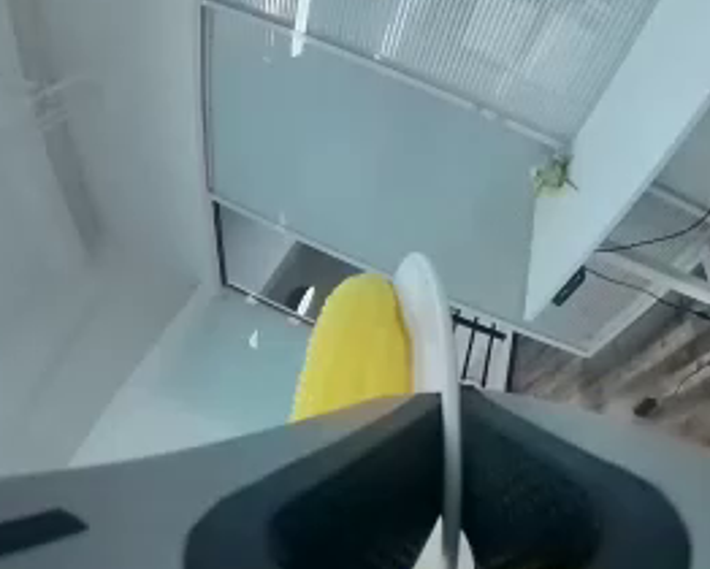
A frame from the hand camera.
**how far away is the spot at pixel x=567, y=326 from the camera in this shot
In meters, please.**
2.09

**Which has more distance from the camera: the spot at pixel x=258, y=377 or the spot at pixel x=657, y=342?**
spot at pixel x=258, y=377

**Is the spot at pixel x=104, y=296 nearer the camera than the spot at pixel x=337, y=142, or is it the reverse?**
spot at pixel x=337, y=142

**Camera distance of the spot at pixel x=405, y=161 in meters?**
1.64

**From the camera, how far is the spot at pixel x=410, y=142 in meters?**
1.56

**Next, the distance between the spot at pixel x=657, y=342 and the spot at pixel x=104, y=296. In meters, please.**
3.64

